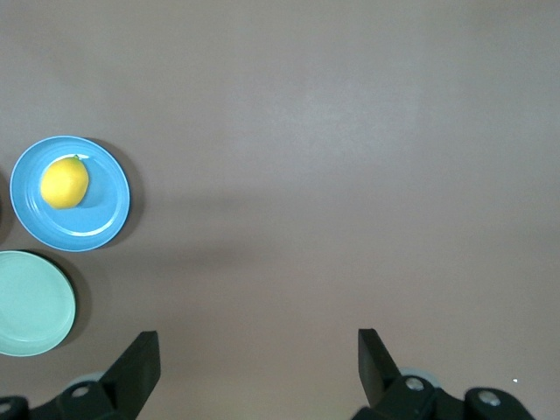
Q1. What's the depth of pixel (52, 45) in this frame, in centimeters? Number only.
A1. 56.2

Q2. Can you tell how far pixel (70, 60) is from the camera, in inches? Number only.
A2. 22.3

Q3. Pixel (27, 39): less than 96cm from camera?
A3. yes

